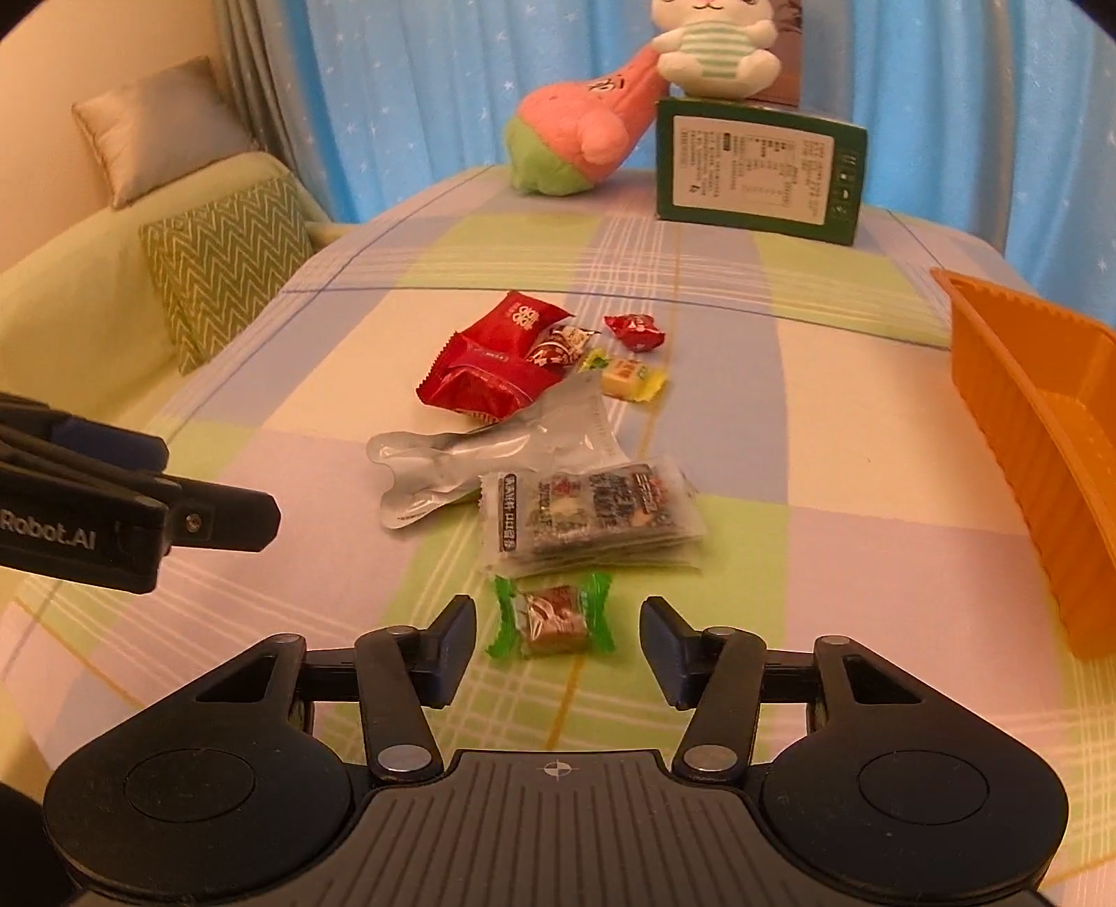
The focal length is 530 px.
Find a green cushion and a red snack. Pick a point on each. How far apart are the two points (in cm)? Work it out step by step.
Green cushion: at (218, 259), depth ≈ 87.4 cm
Red snack: at (637, 332), depth ≈ 28.9 cm
Difference in the image plane ≈ 86.1 cm
Depth difference = 87.4 - 28.9 = 58.5 cm
Total distance = sqrt(difference in the image plane^2 + depth difference^2) = sqrt(86.1^2 + 58.5^2) = 104.1 cm
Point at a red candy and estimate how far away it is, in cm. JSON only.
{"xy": [513, 326], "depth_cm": 29.2}
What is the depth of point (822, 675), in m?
0.07
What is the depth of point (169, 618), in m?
0.19
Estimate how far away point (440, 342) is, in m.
0.32
